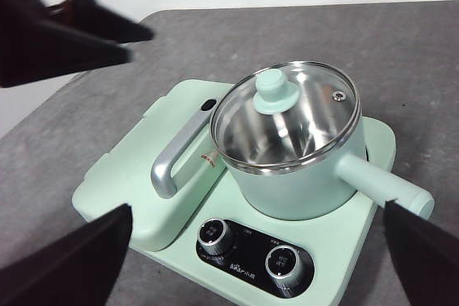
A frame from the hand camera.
**Does the knob located at (x=215, y=237) fit in 6cm of space side to side? (yes/no)**
Yes.

**From this vantage point, how far off is the lid? [centimeters] Digits only.**
35.1

**open gripper how much for the lid? [centimeters] Digits only.**
10.2

**Please report the distance between the lens and the knob located at (x=215, y=237). [centimeters] Digits only.**
37.7

**Next: overall length of the lid. [centimeters] Digits only.**
15.0

